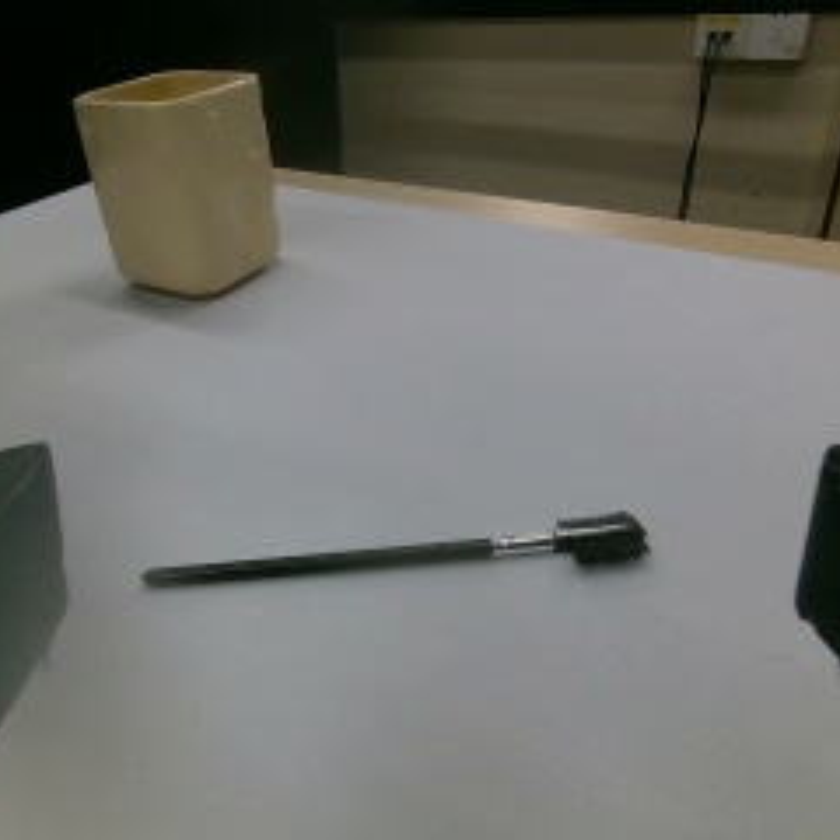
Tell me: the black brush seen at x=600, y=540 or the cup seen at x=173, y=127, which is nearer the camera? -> the black brush
